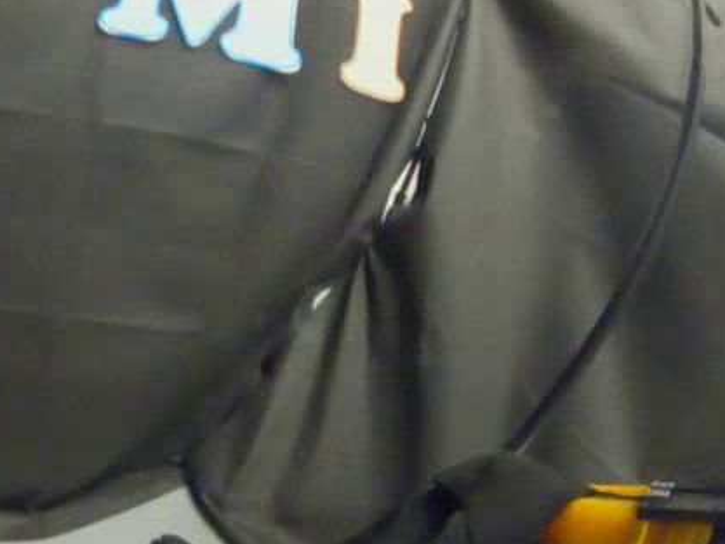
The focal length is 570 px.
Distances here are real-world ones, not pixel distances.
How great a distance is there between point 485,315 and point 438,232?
24.0cm

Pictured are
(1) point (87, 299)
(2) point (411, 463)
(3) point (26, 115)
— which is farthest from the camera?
(2) point (411, 463)

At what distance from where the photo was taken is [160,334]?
103.6 centimetres

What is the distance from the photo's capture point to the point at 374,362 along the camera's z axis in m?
1.335

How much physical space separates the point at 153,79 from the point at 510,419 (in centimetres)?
105.8

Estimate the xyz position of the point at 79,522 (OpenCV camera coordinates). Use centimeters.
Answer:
(-56.7, 63.6, 98.7)

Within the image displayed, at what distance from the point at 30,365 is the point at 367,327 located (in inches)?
31.25

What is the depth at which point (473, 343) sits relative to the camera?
1.257 meters

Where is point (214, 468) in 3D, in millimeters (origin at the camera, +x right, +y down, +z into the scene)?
(-335, 551, 1268)

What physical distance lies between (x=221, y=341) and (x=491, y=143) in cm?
85.1

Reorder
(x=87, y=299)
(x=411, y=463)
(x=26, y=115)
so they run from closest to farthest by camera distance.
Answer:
(x=26, y=115) < (x=87, y=299) < (x=411, y=463)

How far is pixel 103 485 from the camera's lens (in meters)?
1.127

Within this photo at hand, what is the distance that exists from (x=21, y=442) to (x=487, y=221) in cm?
118.5

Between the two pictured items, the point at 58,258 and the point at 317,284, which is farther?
the point at 317,284

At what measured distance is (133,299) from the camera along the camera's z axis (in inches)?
37.94

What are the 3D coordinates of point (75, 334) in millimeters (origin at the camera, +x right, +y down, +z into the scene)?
(-521, 131, 909)

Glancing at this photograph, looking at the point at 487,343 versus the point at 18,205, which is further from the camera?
the point at 487,343

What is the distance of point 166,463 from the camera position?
4.087ft

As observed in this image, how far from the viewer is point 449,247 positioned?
51.89 inches

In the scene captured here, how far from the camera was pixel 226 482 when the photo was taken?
1238mm

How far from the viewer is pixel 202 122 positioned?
923 millimetres

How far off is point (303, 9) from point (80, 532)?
51.99 inches
